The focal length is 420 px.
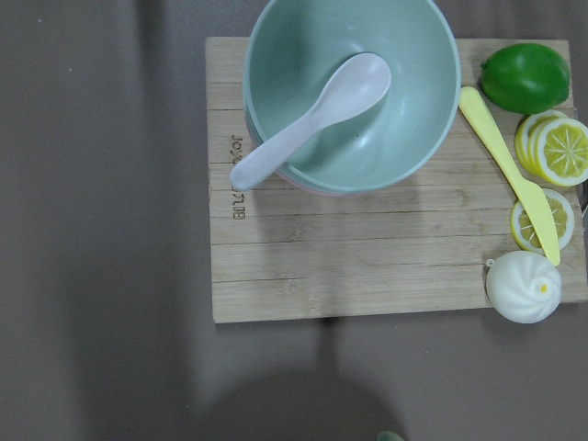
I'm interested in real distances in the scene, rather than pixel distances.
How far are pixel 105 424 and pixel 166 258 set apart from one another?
0.14 m

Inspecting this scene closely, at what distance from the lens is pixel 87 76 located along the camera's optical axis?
358 mm

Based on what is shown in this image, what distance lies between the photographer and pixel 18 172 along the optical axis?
349 mm

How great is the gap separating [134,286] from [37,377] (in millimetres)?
104

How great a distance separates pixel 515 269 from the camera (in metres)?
0.34

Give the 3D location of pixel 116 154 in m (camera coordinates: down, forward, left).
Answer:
(-0.054, 0.356, 0.150)

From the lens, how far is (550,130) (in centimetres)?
36.2

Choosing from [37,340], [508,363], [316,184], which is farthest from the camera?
[508,363]

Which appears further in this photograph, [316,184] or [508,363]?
[508,363]

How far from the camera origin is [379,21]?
287mm

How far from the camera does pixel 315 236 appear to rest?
14.07 inches

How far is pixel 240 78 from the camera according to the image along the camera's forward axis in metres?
0.36

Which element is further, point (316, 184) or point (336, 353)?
point (336, 353)

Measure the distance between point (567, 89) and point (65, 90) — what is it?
413 millimetres

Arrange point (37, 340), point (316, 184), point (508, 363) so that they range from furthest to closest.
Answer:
point (508, 363) > point (37, 340) > point (316, 184)

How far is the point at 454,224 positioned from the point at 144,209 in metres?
0.27

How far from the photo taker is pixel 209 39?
36.1cm

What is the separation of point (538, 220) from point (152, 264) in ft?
1.09

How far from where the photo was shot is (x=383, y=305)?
36.0 cm

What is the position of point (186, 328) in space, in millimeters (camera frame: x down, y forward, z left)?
(91, 352, 90)

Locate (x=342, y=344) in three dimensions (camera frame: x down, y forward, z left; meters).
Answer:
(0.107, 0.362, -0.040)

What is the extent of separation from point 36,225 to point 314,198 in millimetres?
230

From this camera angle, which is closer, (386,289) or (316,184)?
(316,184)
